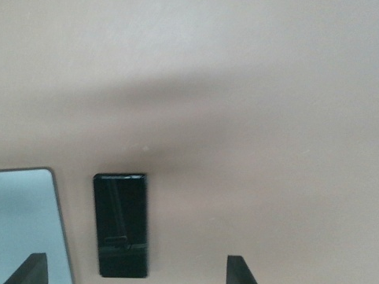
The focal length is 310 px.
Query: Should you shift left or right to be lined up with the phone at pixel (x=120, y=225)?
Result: left
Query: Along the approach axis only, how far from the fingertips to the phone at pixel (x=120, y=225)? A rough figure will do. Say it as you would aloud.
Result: two hundred forty-six millimetres
